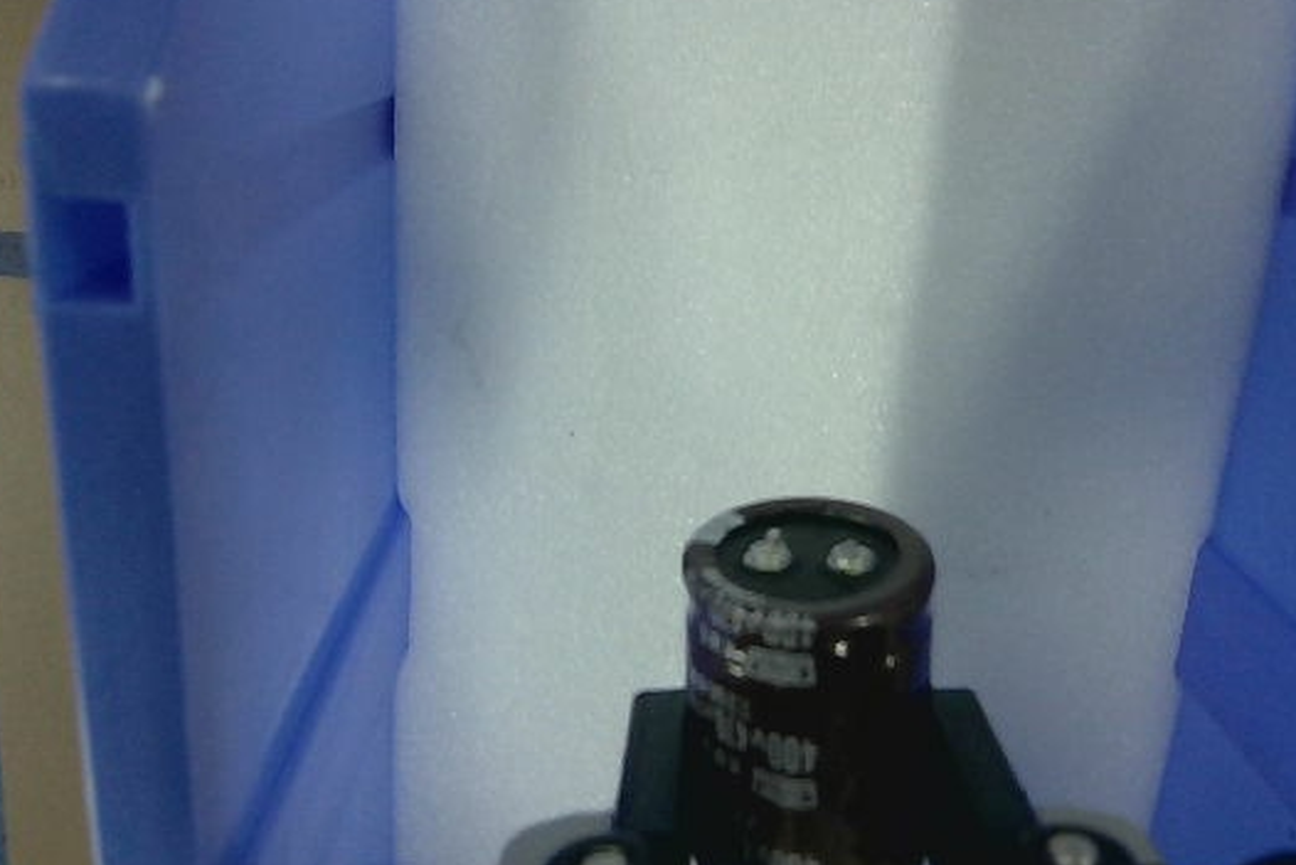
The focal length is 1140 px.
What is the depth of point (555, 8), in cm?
21.2
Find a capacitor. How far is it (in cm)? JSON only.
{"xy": [806, 585], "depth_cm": 13.3}
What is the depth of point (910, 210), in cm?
22.8
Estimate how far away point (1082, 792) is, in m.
0.269
